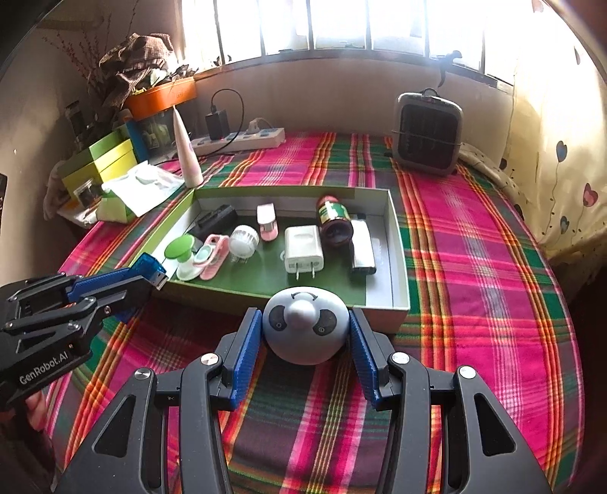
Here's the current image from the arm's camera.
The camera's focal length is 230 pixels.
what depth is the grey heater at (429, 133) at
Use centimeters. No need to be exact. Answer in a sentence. The depth of the grey heater at (429, 133) is 29 centimeters.
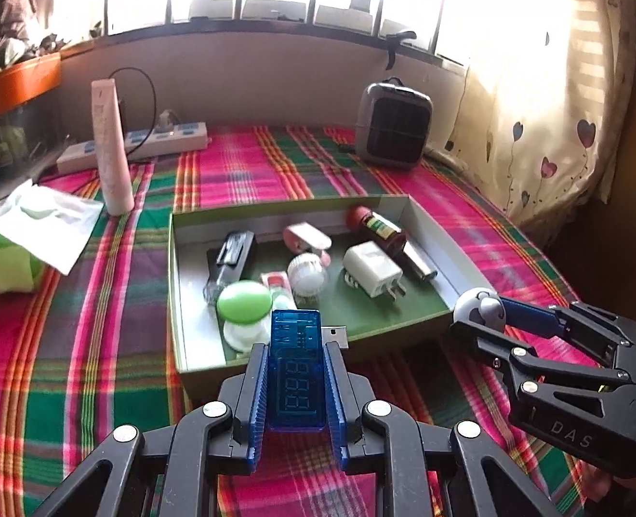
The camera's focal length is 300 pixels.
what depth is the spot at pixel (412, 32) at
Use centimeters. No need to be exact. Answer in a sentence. The depth of the spot at pixel (412, 32) is 46 centimeters.
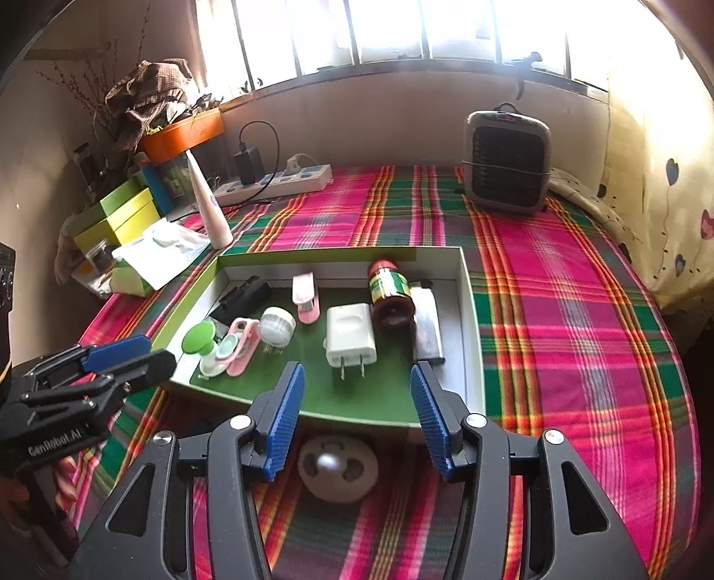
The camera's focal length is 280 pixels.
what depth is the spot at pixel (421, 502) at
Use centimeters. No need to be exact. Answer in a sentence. The depth of the spot at pixel (421, 502) is 12 centimeters.
